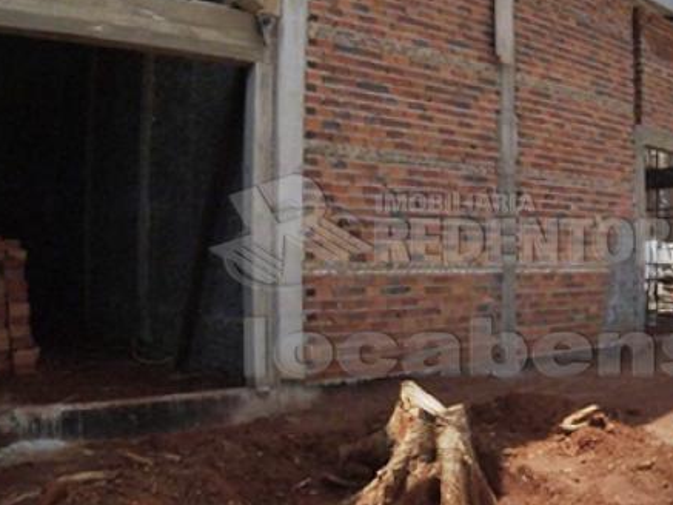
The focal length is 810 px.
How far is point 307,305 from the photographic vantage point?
6.84 meters

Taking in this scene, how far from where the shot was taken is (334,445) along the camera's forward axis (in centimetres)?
553

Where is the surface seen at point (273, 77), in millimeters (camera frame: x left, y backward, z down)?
(468, -6692, -1389)

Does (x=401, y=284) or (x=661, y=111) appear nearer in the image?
(x=401, y=284)

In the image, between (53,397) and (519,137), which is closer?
(53,397)

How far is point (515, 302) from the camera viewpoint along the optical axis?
827 cm

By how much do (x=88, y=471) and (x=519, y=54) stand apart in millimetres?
5865

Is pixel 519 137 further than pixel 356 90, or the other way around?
pixel 519 137

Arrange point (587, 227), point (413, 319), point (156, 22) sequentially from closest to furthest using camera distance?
point (156, 22) → point (413, 319) → point (587, 227)

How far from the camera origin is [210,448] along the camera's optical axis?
545 centimetres

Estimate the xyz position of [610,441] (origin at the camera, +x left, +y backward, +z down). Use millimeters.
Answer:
(-1955, -5554, 1349)

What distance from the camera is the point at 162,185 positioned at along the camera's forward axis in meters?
8.55

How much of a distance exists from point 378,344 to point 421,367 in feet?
1.92

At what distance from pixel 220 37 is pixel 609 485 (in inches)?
171

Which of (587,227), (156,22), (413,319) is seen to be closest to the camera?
(156,22)

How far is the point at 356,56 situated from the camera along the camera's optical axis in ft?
23.3

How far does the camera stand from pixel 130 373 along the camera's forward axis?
754 centimetres

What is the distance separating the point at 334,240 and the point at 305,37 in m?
1.68

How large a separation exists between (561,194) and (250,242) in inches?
151

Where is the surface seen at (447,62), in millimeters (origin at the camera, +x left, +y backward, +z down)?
(-1070, -7717, -1811)

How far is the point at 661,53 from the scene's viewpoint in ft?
34.9

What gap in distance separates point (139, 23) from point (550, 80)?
14.8ft

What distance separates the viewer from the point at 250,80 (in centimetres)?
674
